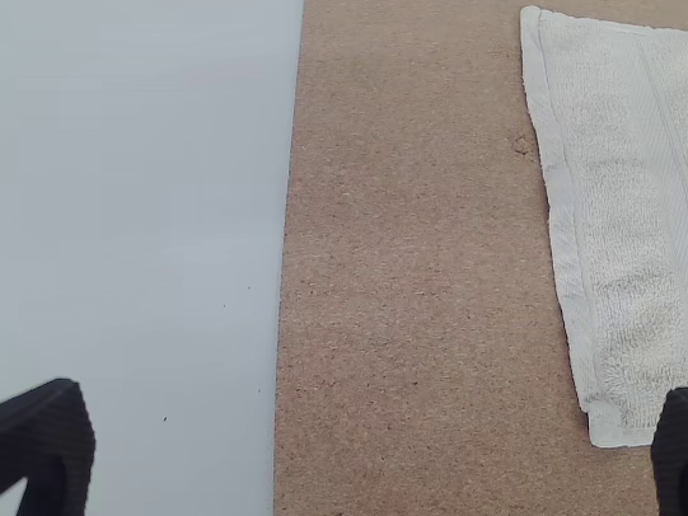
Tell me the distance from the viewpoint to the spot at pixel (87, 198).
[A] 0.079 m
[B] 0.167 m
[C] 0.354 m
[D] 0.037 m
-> C
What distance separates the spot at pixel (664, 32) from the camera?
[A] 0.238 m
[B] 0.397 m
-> B
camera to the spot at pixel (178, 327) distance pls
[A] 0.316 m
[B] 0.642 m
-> A
